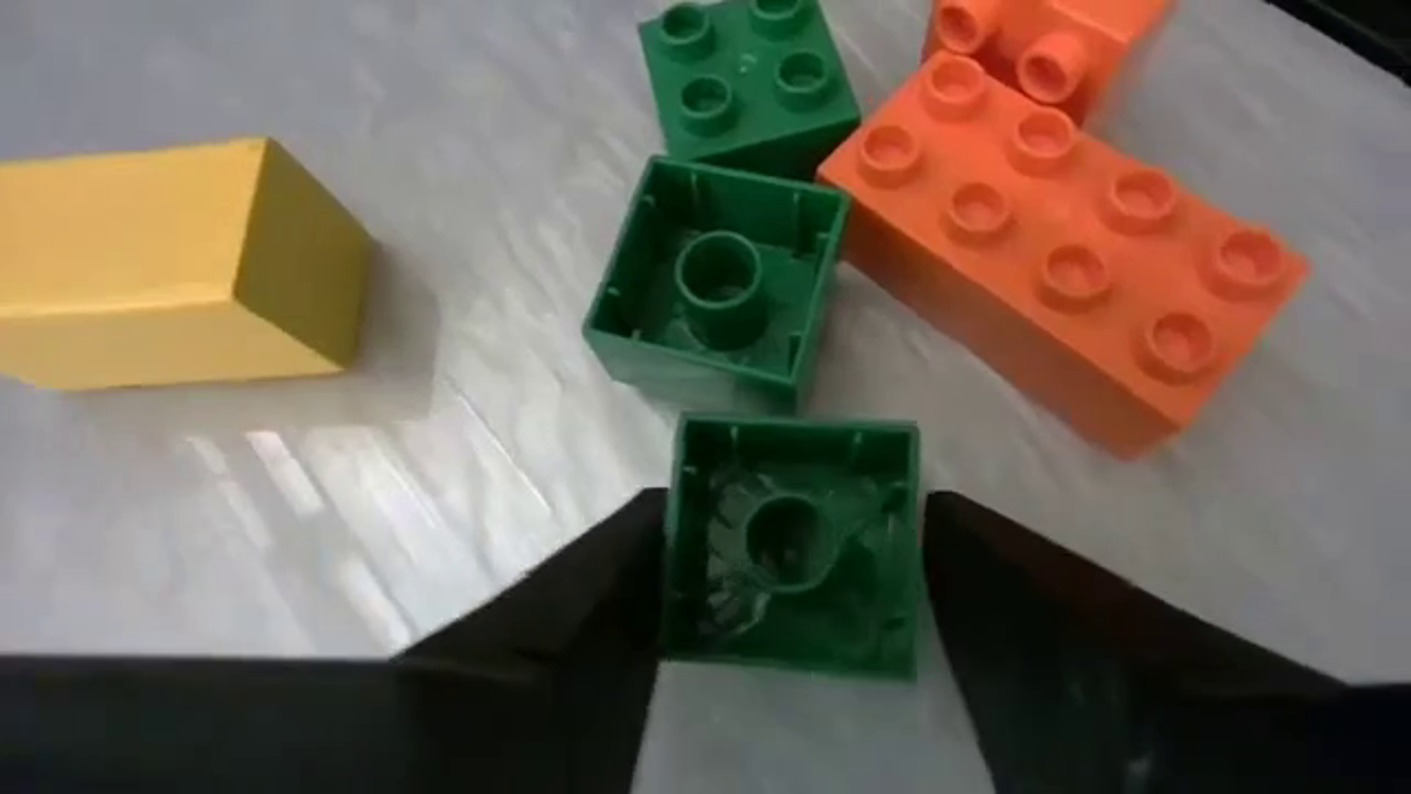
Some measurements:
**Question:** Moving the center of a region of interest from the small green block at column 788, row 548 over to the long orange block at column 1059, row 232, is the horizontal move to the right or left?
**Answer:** Right

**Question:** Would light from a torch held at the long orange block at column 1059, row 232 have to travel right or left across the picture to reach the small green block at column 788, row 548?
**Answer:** Left

